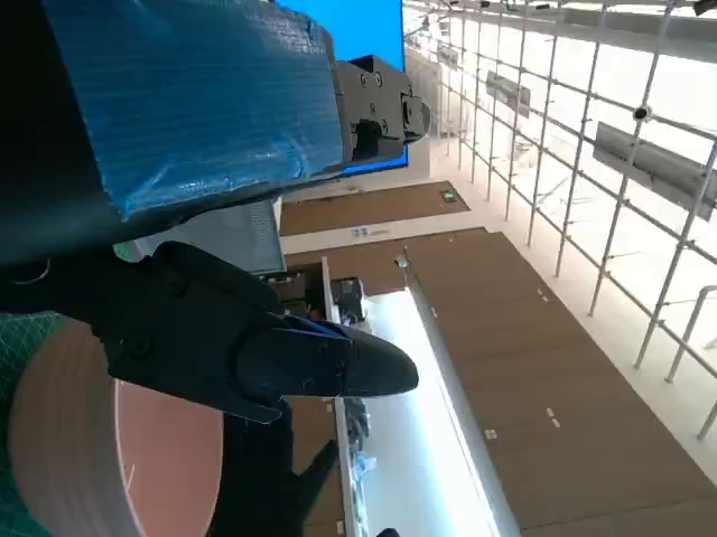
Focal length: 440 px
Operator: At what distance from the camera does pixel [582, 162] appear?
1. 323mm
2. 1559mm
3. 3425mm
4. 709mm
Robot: 3
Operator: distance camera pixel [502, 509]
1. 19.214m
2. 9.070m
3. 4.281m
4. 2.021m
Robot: 4
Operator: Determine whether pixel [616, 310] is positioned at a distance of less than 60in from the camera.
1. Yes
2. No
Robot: 2
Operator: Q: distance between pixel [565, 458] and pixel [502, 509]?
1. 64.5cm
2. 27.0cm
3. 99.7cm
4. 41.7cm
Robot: 4
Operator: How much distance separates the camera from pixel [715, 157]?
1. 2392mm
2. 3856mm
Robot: 1
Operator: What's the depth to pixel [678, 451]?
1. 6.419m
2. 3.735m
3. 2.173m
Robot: 3
